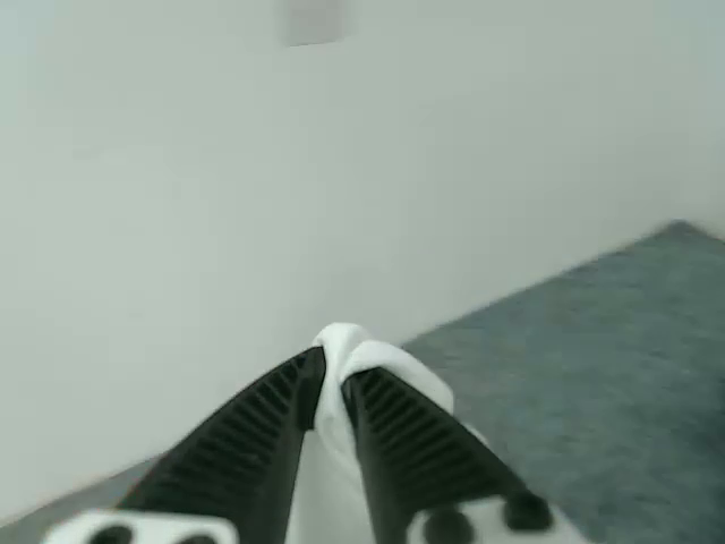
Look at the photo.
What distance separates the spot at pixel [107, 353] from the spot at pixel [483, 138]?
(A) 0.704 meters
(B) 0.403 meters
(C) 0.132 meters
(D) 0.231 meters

B

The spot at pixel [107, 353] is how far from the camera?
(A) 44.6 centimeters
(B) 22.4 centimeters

A

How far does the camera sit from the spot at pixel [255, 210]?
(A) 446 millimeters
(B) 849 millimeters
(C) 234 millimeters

A

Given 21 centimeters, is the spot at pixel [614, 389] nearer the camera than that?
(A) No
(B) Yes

A

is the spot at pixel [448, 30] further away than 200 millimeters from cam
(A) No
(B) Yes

B

